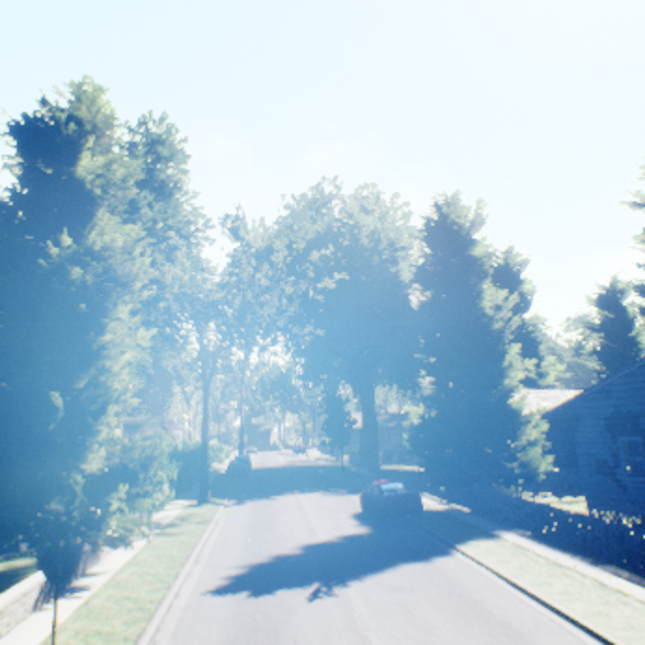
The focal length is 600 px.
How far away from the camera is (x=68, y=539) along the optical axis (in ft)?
53.7

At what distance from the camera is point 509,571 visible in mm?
17593

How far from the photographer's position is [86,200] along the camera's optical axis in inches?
738

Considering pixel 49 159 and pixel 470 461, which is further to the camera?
pixel 470 461

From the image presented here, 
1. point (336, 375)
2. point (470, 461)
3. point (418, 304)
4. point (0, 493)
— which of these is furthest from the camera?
point (336, 375)

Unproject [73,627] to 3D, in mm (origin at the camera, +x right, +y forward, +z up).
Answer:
(-5293, 12997, -6360)

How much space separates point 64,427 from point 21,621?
15.2 ft

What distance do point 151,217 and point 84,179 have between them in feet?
67.8

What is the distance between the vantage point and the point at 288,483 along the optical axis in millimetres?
47831

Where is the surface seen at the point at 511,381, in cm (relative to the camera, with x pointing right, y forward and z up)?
(920, 3019, -271)

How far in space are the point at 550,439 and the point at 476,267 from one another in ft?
66.5

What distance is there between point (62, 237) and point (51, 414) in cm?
533

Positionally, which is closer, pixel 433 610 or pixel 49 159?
pixel 433 610

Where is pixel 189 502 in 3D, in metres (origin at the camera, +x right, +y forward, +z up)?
(-7.86, 35.52, -10.29)

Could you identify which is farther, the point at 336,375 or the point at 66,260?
the point at 336,375

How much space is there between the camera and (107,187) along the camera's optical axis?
1924 centimetres

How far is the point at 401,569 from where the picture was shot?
60.5 feet

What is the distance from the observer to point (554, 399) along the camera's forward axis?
47.1m

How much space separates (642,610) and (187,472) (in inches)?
1333

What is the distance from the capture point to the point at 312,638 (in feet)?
41.1

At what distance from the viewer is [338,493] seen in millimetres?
40189

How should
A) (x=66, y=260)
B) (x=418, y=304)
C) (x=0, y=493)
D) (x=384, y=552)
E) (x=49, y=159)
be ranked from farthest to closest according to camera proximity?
(x=418, y=304) → (x=384, y=552) → (x=49, y=159) → (x=66, y=260) → (x=0, y=493)

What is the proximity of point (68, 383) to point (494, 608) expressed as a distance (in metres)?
13.5
